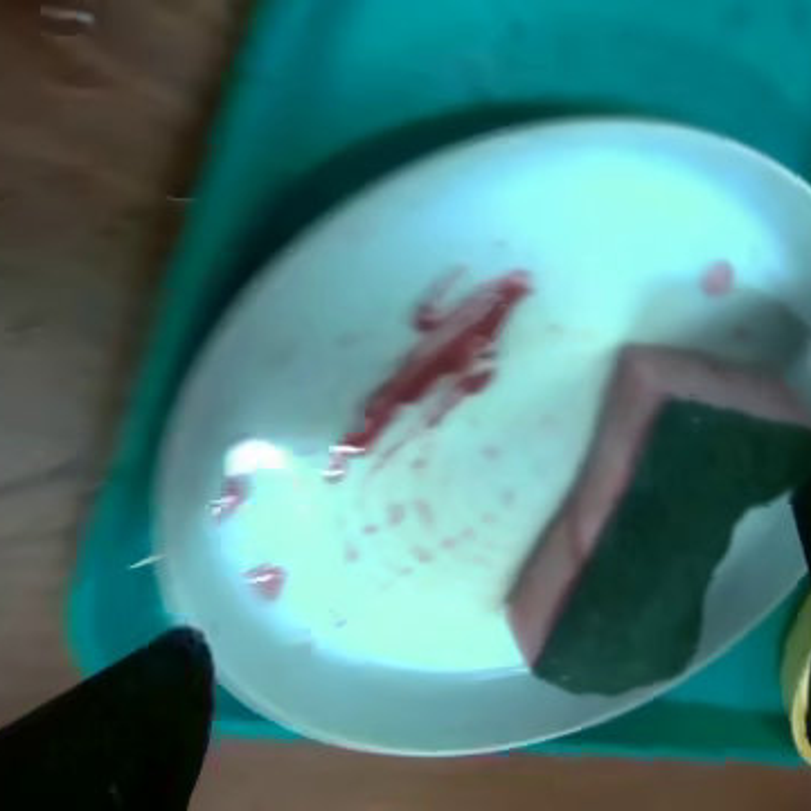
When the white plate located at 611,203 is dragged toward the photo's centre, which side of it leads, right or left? left
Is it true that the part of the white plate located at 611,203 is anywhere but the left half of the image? yes
